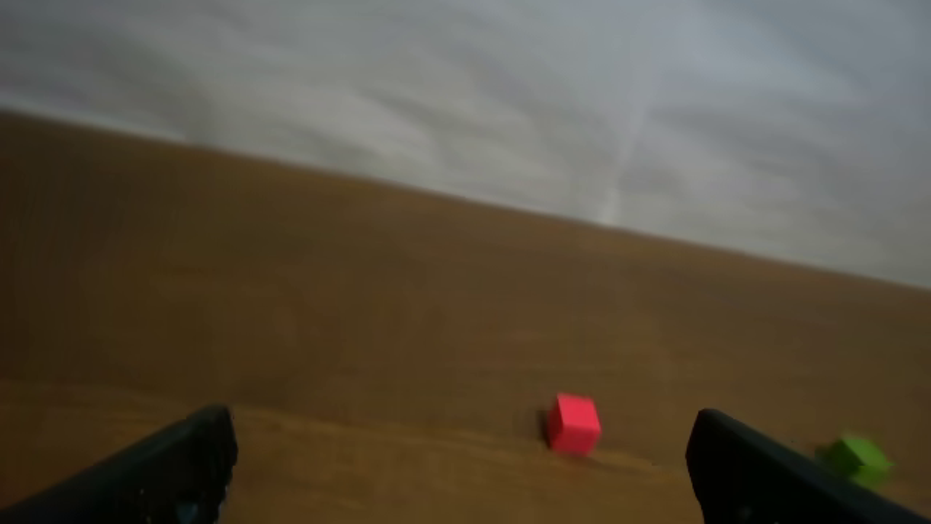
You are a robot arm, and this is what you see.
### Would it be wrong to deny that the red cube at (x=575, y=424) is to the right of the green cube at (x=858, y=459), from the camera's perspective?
No

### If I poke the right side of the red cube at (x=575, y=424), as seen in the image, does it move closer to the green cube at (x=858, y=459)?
No

